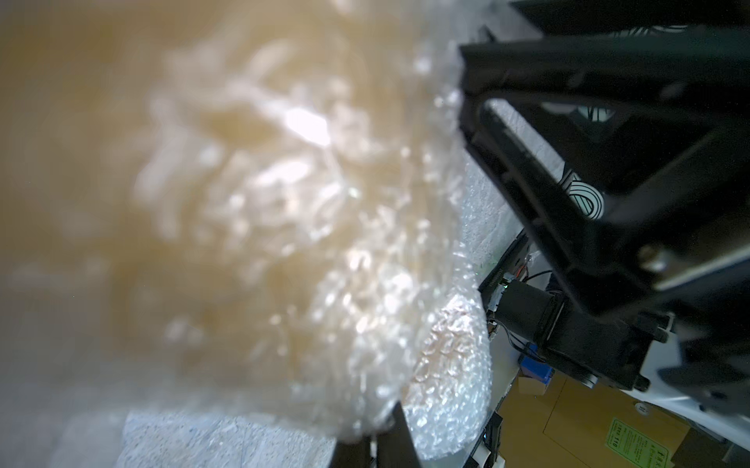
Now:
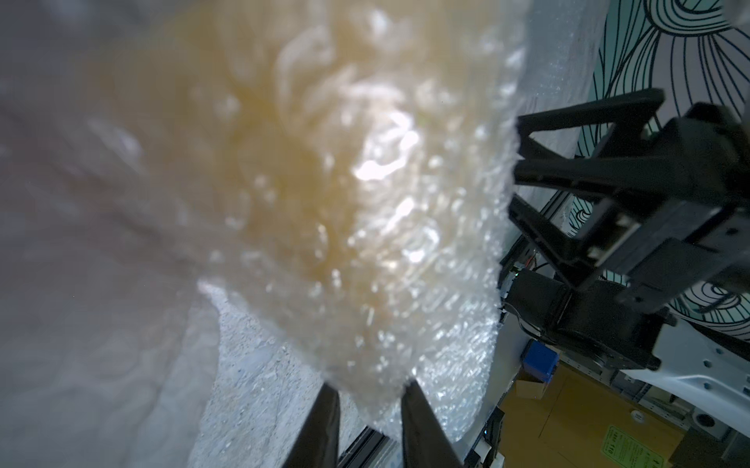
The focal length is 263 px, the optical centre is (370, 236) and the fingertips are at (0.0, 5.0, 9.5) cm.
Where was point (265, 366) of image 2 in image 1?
[222, 420]
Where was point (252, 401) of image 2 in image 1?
[209, 457]
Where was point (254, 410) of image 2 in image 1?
[214, 465]
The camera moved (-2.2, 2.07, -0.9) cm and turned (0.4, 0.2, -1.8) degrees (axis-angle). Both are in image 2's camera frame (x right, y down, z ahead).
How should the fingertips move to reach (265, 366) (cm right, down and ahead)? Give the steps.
Same point in image 1: (222, 420)
Lens distortion: small
With the camera's turn undone = (222, 420) rotated by (-0.4, -0.2, 1.8) degrees = (214, 418)
Shift in y = 418 - 366 = 52 px
Pixels from centre = 418 - 236 = 182 px
Depth = (focal length · move down - pixels from centre · move ahead) / shift = (263 · 2.07 - 182 · (-0.9)) / 52 = (544.41 - (-163.8)) / 52 = 708.21 / 52 = 13.6 cm
Right of the camera ≈ -5.4 cm
Down from the camera ≈ 6.3 cm
Offset = (right, down, depth) - fingertips = (-5.4, 6.3, 13.6) - (0.0, 5.0, 9.5) = (-5.4, 1.3, 4.1) cm
Between the fingers? no
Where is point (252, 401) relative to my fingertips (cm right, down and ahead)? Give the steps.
Same point in image 1: (209, 457)
Lens distortion: small
With the camera's turn undone = (209, 457) rotated by (-0.4, -0.2, 1.8) degrees = (200, 455)
Shift in y = 455 - 401 = 54 px
Pixels from centre = 455 - 236 = 219 px
Depth = (focal length · move down - pixels from centre · move ahead) / shift = (263 · 2.07 - 219 · (-0.9)) / 54 = (544.41 - (-197.1)) / 54 = 741.51 / 54 = 13.7 cm
Right of the camera ≈ -6.2 cm
Down from the camera ≈ 8.1 cm
Offset = (right, down, depth) - fingertips = (-6.2, 8.1, 13.7) - (0.0, 5.0, 9.5) = (-6.2, 3.1, 4.2) cm
Between the fingers? no
